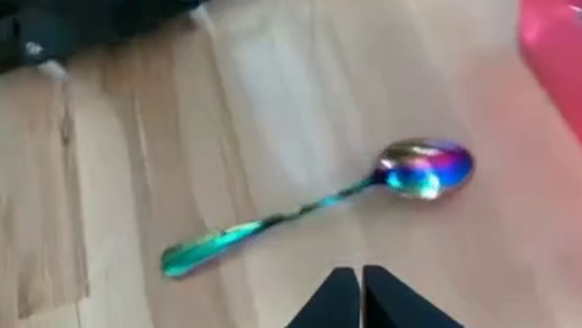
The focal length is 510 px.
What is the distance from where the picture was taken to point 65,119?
33.9 centimetres

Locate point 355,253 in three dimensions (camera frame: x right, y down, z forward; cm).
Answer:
(3.3, 4.6, 25.9)

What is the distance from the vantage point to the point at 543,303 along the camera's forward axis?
0.751 ft

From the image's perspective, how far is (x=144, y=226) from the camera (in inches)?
11.47

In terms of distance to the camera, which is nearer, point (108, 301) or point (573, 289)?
point (573, 289)

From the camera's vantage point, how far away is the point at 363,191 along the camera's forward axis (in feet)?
0.90

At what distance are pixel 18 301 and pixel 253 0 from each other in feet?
0.77

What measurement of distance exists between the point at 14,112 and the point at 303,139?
201mm

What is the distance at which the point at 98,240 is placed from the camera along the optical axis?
0.961ft

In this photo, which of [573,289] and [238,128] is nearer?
[573,289]

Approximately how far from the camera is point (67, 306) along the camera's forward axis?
279 mm

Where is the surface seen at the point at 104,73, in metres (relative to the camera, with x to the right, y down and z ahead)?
(-0.123, -0.060, 0.350)

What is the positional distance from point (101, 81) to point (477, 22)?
0.791ft

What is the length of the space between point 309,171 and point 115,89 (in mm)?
147

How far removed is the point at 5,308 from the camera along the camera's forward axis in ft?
0.94

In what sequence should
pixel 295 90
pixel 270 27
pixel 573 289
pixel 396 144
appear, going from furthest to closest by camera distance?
pixel 270 27
pixel 295 90
pixel 396 144
pixel 573 289

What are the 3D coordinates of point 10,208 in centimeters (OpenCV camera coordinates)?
(-17.1, 2.8, 31.6)

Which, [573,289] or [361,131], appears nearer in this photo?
[573,289]

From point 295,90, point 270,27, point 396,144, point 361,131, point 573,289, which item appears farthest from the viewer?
point 270,27

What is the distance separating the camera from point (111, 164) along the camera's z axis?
31.5cm

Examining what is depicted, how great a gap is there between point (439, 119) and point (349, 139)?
0.05 meters

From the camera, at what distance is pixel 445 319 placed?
0.08m

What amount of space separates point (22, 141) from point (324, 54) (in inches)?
7.94
